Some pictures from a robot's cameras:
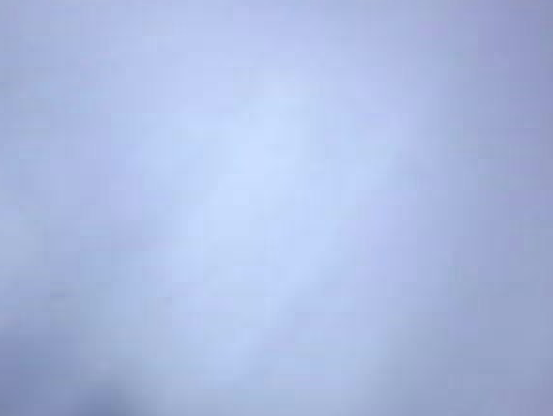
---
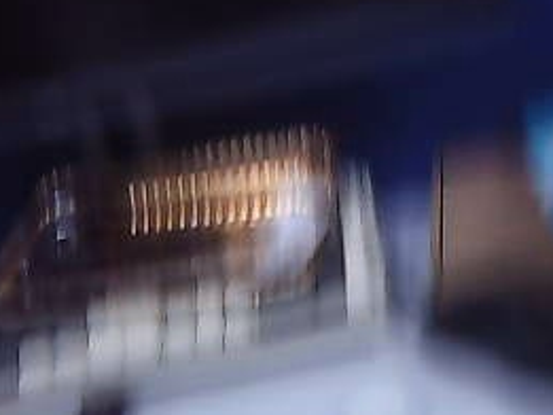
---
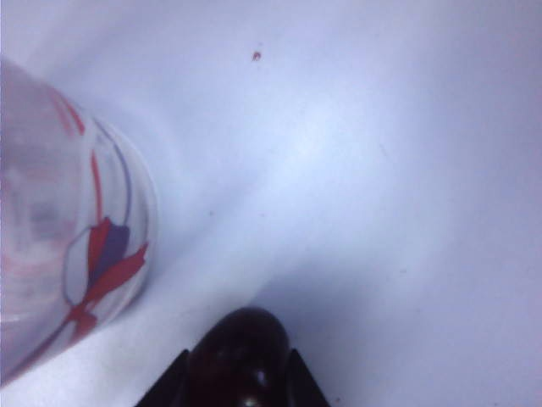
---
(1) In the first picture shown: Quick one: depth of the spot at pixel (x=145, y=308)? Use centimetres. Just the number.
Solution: 12.3
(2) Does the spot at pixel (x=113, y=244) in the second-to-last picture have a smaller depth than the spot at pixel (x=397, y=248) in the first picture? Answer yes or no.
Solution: No
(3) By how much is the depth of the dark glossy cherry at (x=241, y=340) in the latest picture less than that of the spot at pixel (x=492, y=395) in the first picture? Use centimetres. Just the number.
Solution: 3.0
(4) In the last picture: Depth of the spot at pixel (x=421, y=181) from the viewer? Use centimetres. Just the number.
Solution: 11.3
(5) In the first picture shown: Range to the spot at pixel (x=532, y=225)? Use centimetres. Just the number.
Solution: 12.7
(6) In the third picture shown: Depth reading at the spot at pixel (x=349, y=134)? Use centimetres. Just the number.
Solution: 11.5
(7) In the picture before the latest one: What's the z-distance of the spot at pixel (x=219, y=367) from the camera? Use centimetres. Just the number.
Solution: 62.3
